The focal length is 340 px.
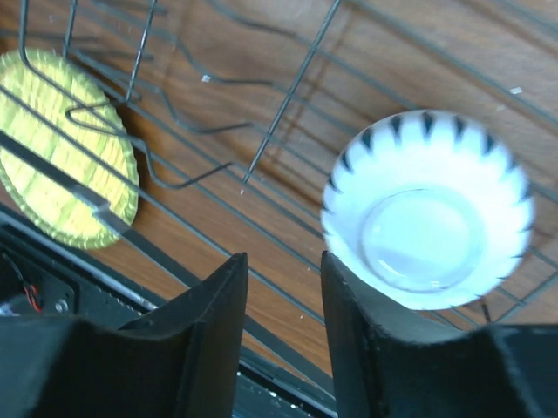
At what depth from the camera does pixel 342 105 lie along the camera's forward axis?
221 mm

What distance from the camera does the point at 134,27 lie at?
0.25 meters

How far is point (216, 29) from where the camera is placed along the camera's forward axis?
0.23 metres

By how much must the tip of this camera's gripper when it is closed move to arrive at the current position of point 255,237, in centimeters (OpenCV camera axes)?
(-2.4, 0.1, 13.5)

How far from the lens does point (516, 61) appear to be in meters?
0.18

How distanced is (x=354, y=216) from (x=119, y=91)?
226mm

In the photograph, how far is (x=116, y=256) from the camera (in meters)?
0.36

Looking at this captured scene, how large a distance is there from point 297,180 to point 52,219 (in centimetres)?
26.2

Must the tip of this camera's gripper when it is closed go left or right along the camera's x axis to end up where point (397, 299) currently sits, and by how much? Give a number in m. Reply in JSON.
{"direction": "right", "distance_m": 0.059}

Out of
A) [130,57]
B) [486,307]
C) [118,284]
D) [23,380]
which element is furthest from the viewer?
[118,284]

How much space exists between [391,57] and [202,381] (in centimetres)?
20.0

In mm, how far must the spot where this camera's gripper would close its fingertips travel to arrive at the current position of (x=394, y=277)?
60

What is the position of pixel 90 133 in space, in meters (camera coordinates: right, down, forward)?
(-0.166, -0.069, 0.288)

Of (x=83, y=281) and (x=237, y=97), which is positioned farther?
(x=83, y=281)

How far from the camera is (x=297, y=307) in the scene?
298 millimetres

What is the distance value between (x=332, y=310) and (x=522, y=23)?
0.18 m

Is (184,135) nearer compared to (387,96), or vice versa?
(387,96)

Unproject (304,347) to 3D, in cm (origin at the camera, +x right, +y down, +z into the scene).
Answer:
(1.7, 12.2, 31.3)

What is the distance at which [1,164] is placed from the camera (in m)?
0.34

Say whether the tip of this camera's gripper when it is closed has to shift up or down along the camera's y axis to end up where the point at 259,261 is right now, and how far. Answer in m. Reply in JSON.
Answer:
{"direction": "down", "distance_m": 0.022}

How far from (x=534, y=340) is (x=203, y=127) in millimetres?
258

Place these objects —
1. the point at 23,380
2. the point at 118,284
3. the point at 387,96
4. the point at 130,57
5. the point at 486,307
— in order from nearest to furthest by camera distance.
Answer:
the point at 23,380 → the point at 387,96 → the point at 486,307 → the point at 130,57 → the point at 118,284

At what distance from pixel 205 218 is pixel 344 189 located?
0.529ft

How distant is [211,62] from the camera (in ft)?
0.79

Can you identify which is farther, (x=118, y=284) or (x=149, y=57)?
(x=118, y=284)

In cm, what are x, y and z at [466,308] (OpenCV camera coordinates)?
(12.9, 6.8, 24.4)

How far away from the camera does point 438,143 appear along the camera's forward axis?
0.492ft
